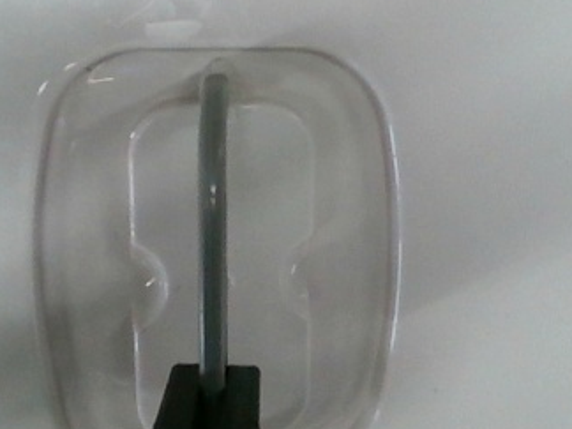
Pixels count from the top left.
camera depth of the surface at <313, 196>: 19 centimetres
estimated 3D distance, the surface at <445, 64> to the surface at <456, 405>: 10 centimetres
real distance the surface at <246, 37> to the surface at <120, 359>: 9 centimetres
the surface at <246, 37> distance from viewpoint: 17 centimetres
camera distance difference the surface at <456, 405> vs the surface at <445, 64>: 3 centimetres
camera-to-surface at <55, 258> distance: 17 centimetres
